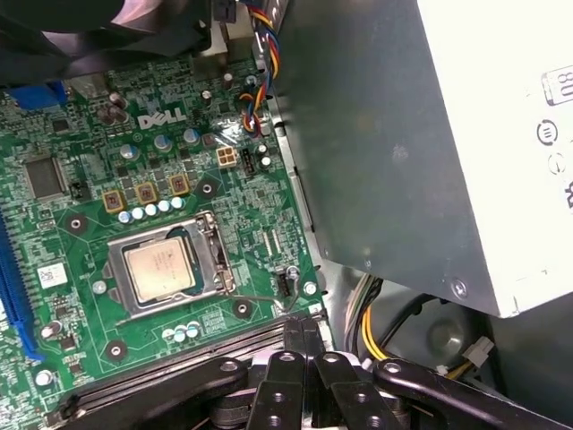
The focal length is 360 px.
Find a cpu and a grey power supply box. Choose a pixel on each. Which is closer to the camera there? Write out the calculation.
Cpu: pixel (162, 269), depth ≈ 20.1 cm
Grey power supply box: pixel (403, 153), depth ≈ 10.7 cm
Depths: 10.7 < 20.1
Closer: grey power supply box
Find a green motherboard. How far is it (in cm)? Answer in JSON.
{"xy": [81, 134], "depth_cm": 19.8}
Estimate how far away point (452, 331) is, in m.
0.255
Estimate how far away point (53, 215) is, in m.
0.196
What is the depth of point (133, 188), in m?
0.204
